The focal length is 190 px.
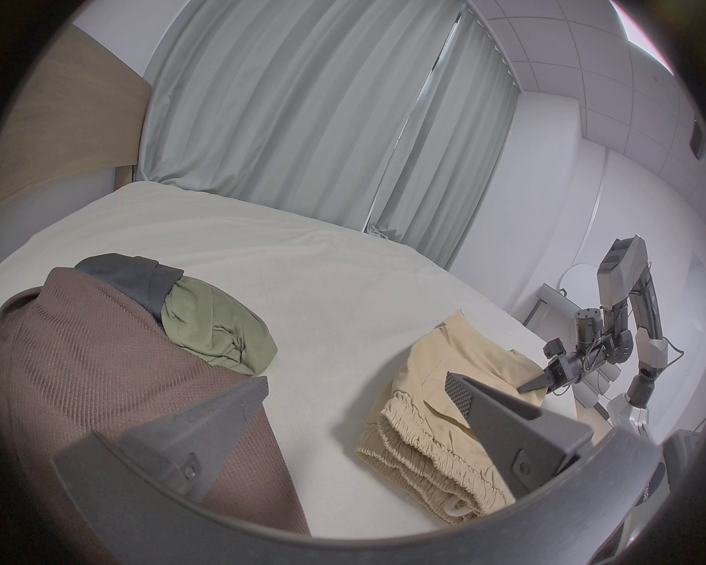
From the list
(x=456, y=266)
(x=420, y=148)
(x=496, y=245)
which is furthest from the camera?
(x=456, y=266)

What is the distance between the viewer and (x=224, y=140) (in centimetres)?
68.1

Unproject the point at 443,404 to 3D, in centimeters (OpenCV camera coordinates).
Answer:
(10.4, 13.9, 18.3)

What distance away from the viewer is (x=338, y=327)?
0.957ft

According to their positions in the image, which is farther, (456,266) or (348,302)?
(456,266)

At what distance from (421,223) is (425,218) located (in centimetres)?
5.8

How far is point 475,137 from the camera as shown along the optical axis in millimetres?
1311

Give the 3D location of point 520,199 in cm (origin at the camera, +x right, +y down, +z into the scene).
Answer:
(177.3, -87.5, 149.9)

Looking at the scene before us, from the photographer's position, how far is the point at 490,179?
1.707 metres

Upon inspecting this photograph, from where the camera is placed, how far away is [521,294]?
1869mm

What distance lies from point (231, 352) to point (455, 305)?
673 mm

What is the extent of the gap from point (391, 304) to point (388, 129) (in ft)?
3.979

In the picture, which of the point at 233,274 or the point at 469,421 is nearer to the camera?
the point at 469,421

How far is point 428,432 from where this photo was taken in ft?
0.432

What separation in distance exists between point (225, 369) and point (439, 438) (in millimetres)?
197

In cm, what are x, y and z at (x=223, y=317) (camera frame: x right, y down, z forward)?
(-13.2, 3.5, 17.0)

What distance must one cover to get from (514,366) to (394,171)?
1.323 metres

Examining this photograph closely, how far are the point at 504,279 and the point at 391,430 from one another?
2.211 metres

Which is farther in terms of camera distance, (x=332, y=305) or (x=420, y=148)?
(x=420, y=148)

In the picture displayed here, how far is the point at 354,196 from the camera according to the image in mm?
1214

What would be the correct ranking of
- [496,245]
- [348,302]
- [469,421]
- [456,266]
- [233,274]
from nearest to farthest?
[469,421] → [233,274] → [348,302] → [496,245] → [456,266]

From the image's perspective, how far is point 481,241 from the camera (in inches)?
72.56

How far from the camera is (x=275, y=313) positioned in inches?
10.30
